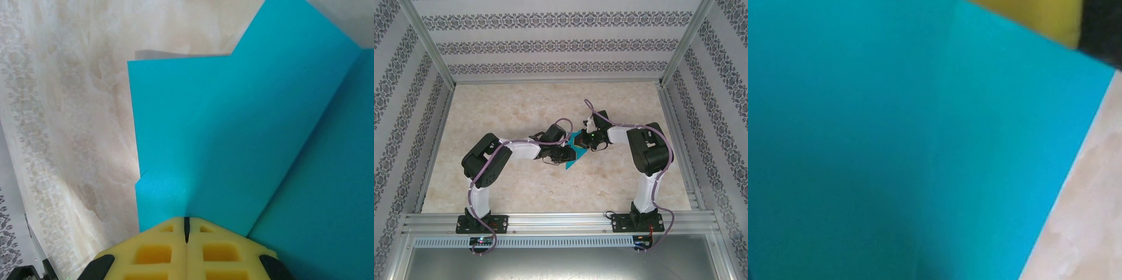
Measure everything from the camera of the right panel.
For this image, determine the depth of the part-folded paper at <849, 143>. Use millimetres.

Its depth is about 79 mm.

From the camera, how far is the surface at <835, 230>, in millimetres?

79 mm or so.

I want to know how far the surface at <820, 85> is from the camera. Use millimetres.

Maybe 75 mm.

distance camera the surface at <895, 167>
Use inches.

It's 3.3 in away.

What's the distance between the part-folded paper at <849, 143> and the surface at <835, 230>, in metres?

~0.015 m

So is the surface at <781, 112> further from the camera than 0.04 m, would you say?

Yes.

